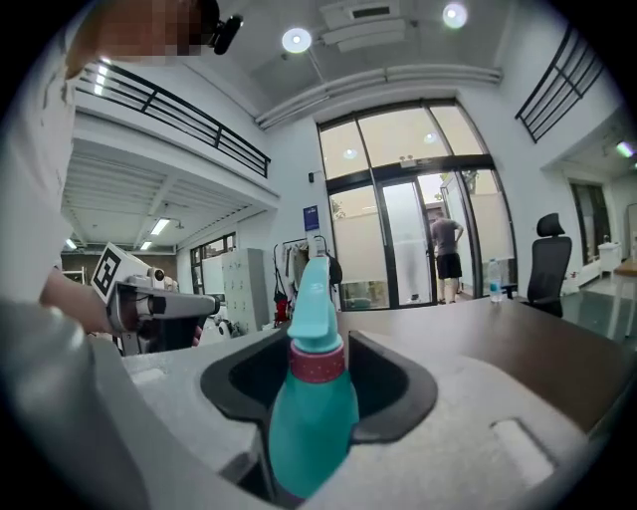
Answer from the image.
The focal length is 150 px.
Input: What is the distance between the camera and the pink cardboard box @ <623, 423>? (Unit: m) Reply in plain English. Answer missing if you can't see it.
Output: missing
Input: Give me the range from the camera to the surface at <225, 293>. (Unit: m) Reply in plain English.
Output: Around 2.97 metres.
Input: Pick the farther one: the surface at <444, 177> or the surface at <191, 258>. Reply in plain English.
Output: The surface at <191, 258> is more distant.
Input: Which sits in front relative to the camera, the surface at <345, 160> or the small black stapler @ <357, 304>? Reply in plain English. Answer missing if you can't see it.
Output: missing
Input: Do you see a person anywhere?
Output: yes
